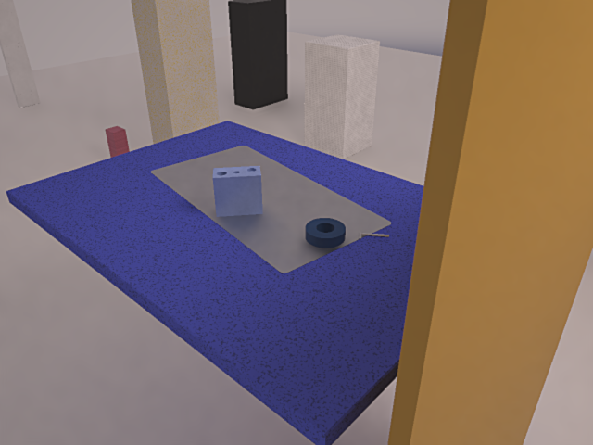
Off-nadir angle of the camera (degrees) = 60°
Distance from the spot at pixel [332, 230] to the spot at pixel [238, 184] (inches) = 7.4 inches
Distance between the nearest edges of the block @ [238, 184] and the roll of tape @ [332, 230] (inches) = 4.1 inches
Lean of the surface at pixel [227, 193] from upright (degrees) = 0°
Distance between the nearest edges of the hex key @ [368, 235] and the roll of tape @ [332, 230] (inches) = 0.9 inches
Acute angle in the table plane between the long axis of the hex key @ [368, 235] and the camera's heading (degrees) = 81°
